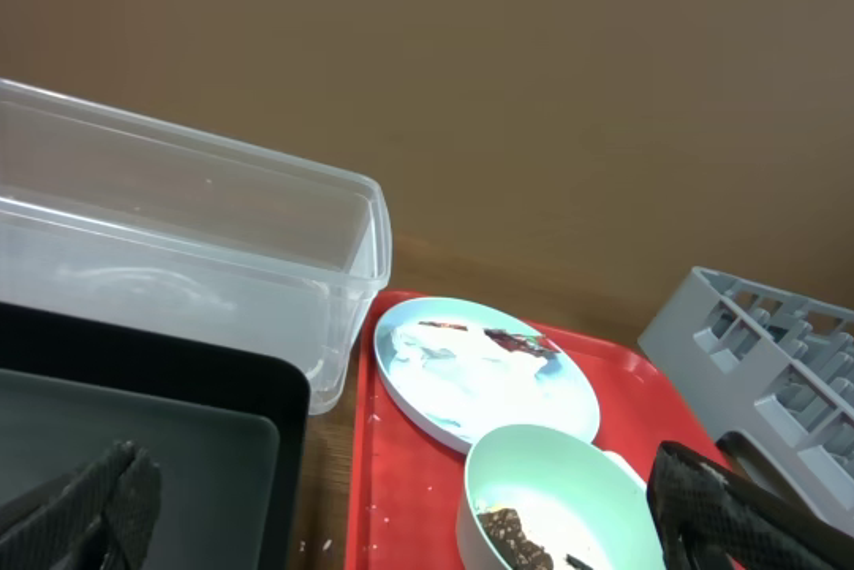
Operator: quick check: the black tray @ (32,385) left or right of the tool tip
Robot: left
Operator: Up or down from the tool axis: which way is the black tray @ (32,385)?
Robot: down
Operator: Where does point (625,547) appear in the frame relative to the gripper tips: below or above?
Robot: below
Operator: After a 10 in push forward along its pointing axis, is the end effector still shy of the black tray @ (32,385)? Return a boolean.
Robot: false
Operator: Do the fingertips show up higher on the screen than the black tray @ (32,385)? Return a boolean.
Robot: false
